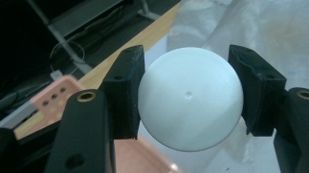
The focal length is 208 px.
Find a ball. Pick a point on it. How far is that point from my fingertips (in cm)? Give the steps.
Where the fingertips would meet: at (184, 66), depth ~ 10.8 cm
Ball: at (189, 99), depth ~ 8.7 cm
Forward = object depth - fingertip depth = 8.7 - 10.8 = -2.1 cm
Right of the fingertips ~ 0.1 cm
Down from the fingertips ~ 1.5 cm
Straight-line distance = sqrt(forward**2 + right**2 + down**2) = sqrt((-2.1)**2 + 0.1**2 + 1.5**2) = 2.6 cm
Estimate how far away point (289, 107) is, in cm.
7.2
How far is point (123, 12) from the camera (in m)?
2.04
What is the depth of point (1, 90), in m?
1.56
